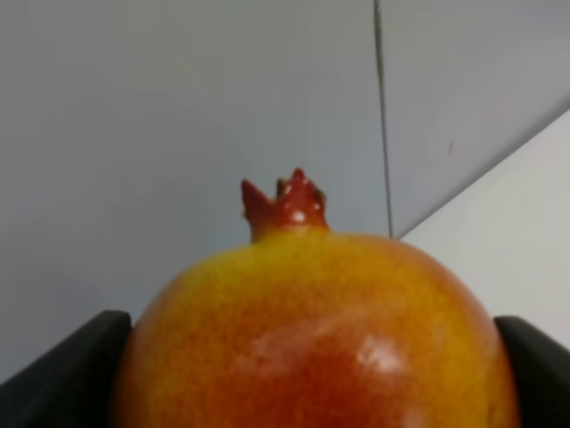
(1) Camera-to-point at (x=403, y=66) range (cm)? Tell me briefly.
Solution: 36.7 cm, roughly.
(2) Depth check: which is nearer the camera, the point at (x=418, y=23) or the point at (x=523, y=21)? Tell me briefly.
Solution: That's the point at (x=418, y=23).
(3) How far from the camera would you say the point at (x=20, y=61) is (cm)? Tell me briefly.
Solution: 23.2 cm or so.
(4) What is the depth value of the point at (x=532, y=53) (cm)? Tell me briefly.
Solution: Approximately 44.3 cm.
(5) Depth estimate for the point at (x=437, y=152), please. (Unit: cm) Tell me briefly.
Solution: I'd estimate 45.9 cm.
(6) how far away is the point at (x=468, y=76) from the camera in this shot
(Unit: cm) Tell me briefly.
Solution: About 41.3 cm from the camera.
